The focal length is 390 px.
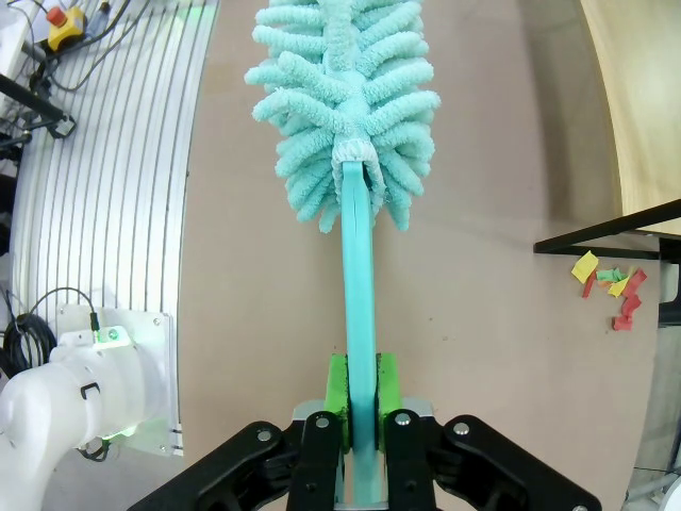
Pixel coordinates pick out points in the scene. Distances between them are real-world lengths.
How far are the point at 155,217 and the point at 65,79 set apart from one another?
424 millimetres

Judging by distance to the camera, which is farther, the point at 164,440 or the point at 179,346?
the point at 164,440

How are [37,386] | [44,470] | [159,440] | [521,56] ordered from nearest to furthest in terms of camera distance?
[44,470] < [37,386] < [521,56] < [159,440]

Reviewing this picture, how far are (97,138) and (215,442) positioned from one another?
55.8 cm

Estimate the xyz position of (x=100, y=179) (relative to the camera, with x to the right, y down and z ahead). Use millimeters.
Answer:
(-419, -149, 571)

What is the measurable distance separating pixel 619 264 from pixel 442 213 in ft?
0.78

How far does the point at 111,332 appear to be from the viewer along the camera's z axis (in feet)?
1.73

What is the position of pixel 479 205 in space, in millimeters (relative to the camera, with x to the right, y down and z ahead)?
(151, -63, 392)

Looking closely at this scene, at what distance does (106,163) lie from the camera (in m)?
0.57

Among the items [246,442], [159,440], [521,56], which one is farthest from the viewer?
[159,440]

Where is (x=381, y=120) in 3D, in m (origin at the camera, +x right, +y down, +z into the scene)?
(0.013, -0.043, 0.109)

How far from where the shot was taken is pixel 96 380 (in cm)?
40.7

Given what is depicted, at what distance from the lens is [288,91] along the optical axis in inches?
4.24

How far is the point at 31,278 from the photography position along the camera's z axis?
0.57m

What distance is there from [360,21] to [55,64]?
863 mm

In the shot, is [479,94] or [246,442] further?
[479,94]

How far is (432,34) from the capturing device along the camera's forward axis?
0.41 metres

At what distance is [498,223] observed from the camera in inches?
15.34

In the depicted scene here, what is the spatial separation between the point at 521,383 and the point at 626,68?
1.106 feet

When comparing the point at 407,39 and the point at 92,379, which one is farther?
the point at 92,379

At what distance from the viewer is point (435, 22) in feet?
1.34

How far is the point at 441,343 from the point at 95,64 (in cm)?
79.3

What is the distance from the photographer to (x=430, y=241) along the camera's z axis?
39.3 cm
